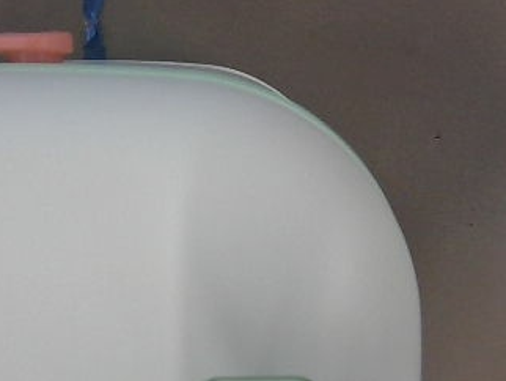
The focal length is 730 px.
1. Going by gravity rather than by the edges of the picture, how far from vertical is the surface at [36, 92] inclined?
33°
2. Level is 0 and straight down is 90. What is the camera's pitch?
78°
